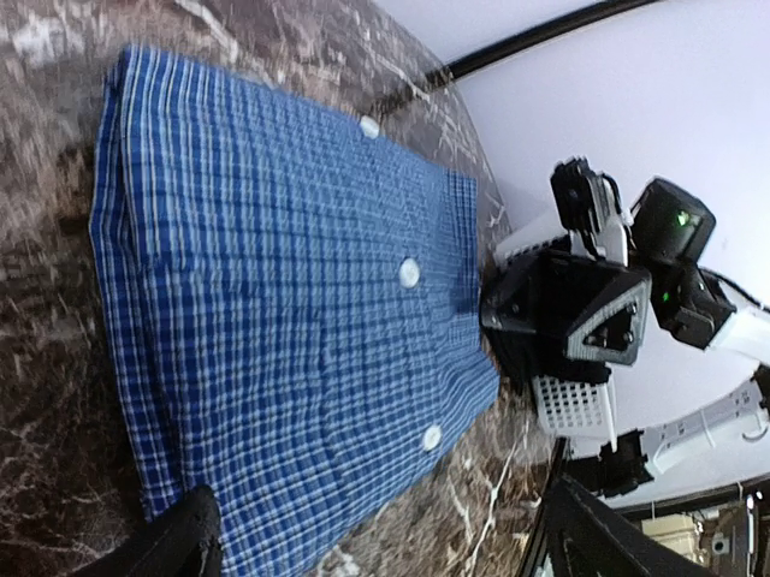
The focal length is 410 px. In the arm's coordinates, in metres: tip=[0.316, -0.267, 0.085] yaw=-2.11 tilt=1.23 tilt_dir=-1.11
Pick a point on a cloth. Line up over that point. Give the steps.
Cloth: pixel (286, 378)
Where the gripper would land: (242, 499)
Error right in the image: about 0.010 m
Error up in the image: about 0.044 m
Image right, in the arm's axes = (cos(yaw), sin(yaw)) = (cos(-2.11), sin(-2.11)) = (-0.513, -0.858)
Image up, in the arm's axes = (-sin(yaw), cos(yaw)) = (0.858, -0.513)
Move = error right * image right + error up * image up = 0.010 * (-0.513, -0.858) + 0.044 * (0.858, -0.513) = (0.033, -0.031) m
Goal = tip + move = (0.316, -0.267) + (0.033, -0.031) = (0.349, -0.298) m
Distance to move = sqrt(0.033^2 + (-0.031)^2) = 0.045 m
Lined up already (within 0.02 m)? 0.045 >= 0.02, so no
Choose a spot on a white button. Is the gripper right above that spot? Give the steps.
White button: pixel (410, 269)
Where the gripper would land: (242, 499)
Error right in the image: about 0.069 m
Error up in the image: about 0.112 m
Image right, in the arm's axes = (cos(yaw), sin(yaw)) = (cos(-2.11), sin(-2.11)) = (-0.513, -0.858)
Image up, in the arm's axes = (-sin(yaw), cos(yaw)) = (0.858, -0.513)
Move = error right * image right + error up * image up = 0.069 * (-0.513, -0.858) + 0.112 * (0.858, -0.513) = (0.061, -0.117) m
Goal = tip + move = (0.316, -0.267) + (0.061, -0.117) = (0.377, -0.384) m
Distance to move = sqrt(0.061^2 + (-0.117)^2) = 0.132 m
Lined up (within 0.02 m)? 0.132 >= 0.02, so no
